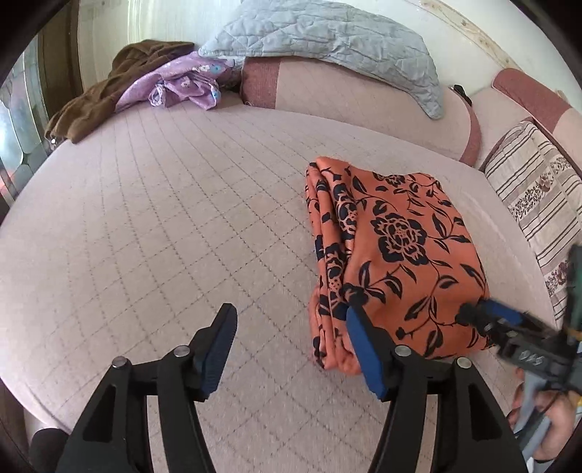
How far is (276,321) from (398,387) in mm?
138

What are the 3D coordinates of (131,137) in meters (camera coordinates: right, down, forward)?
(-0.285, -0.201, 0.295)

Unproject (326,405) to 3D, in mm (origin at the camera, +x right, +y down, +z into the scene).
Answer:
(30, 128, 149)

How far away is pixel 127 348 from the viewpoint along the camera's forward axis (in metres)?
0.137

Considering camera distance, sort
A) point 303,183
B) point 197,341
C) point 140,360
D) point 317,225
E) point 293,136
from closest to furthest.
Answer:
point 197,341
point 140,360
point 317,225
point 303,183
point 293,136

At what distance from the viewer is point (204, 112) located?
37.7cm

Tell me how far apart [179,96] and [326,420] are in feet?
1.994

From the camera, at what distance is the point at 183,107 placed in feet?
1.250

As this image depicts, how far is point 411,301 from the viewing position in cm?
16.7

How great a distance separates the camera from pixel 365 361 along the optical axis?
8.0cm

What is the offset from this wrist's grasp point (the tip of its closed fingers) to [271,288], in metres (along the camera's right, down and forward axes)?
(-0.016, 0.002, 0.071)

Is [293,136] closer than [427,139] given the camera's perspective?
Yes

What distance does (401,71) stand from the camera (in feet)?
1.307

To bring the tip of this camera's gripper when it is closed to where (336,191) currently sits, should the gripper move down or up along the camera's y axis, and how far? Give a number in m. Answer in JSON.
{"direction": "up", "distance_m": 0.094}

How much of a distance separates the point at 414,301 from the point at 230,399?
0.170 m

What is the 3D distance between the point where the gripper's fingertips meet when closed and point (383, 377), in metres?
0.075

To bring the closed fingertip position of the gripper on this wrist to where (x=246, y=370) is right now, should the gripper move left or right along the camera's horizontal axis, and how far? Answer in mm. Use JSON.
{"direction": "left", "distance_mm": 34}

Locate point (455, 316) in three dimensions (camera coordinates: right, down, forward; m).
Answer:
(0.158, 0.065, 0.164)

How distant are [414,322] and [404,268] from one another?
0.165 feet

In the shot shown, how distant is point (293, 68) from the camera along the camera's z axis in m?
0.427

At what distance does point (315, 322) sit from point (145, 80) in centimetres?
62.0

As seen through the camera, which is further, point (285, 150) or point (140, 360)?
point (285, 150)

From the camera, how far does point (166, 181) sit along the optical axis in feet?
0.810

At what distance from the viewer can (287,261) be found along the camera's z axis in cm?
22.1

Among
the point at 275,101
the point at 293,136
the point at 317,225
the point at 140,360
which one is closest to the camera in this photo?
the point at 140,360

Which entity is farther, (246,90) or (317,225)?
(246,90)
